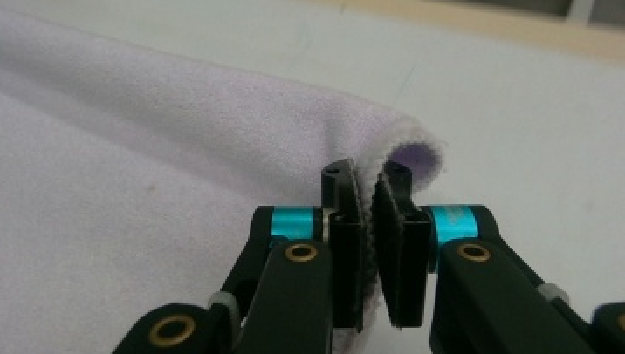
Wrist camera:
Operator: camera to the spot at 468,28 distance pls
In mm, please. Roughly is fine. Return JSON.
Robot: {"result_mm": 272}
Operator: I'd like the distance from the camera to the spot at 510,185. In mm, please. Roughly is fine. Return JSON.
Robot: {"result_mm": 168}
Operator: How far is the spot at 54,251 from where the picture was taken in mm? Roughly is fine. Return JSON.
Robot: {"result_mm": 168}
